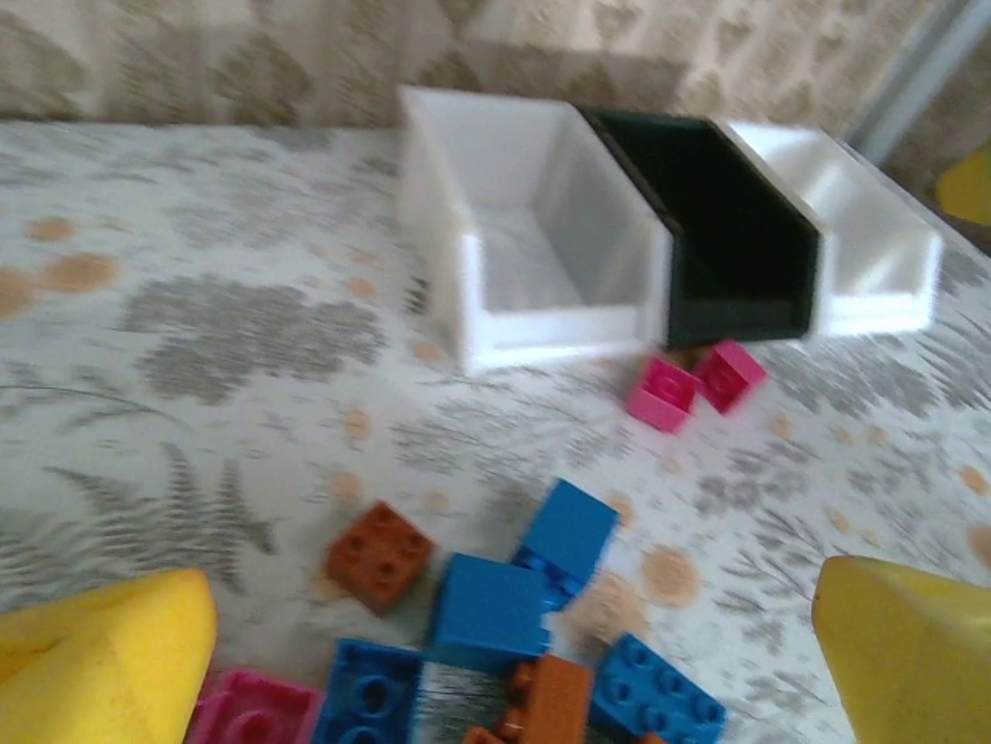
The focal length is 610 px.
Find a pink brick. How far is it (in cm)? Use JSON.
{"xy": [248, 716], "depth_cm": 18.7}
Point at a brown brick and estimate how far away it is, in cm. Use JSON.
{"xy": [380, 554], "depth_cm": 23.5}
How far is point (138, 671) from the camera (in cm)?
7.7
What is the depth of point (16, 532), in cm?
22.4
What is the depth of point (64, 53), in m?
0.370
